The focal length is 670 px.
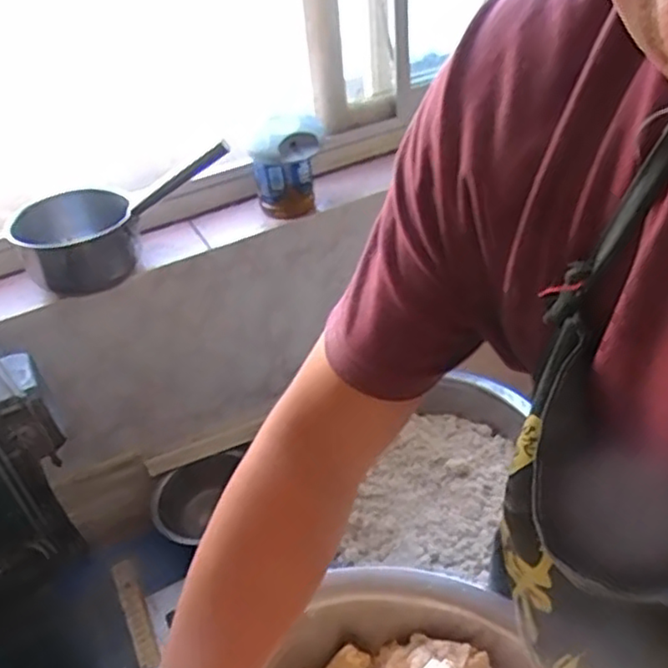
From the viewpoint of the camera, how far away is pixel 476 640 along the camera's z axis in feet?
2.043

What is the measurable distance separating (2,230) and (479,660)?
0.807 metres

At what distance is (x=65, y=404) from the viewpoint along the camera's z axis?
958 millimetres

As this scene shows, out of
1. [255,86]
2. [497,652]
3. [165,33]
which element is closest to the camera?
[497,652]

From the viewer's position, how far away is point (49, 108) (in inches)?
30.29

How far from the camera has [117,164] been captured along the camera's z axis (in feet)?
3.124

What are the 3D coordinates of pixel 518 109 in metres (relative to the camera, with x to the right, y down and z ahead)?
(0.079, -0.097, 0.288)

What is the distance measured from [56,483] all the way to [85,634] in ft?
0.729

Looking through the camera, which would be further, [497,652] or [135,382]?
[135,382]

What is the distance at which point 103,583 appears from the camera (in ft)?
3.231

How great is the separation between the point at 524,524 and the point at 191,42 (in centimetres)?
74.5

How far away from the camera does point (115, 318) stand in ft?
3.057

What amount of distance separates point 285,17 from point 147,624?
35.45 inches

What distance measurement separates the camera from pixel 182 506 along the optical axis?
1.065m

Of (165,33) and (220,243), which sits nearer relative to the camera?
(165,33)

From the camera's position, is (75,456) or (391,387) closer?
(391,387)

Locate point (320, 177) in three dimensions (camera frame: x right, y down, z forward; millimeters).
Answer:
(-22, -245, 1044)

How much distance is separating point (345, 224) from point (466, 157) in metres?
0.665

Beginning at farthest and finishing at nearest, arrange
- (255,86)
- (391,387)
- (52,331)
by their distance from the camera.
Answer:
1. (255,86)
2. (52,331)
3. (391,387)

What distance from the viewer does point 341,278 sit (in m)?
0.982

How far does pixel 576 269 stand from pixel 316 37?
2.698 ft

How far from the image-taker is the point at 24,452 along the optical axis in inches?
27.73

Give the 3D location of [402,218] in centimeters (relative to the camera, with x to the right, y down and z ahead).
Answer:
(3.6, -6.1, 35.2)
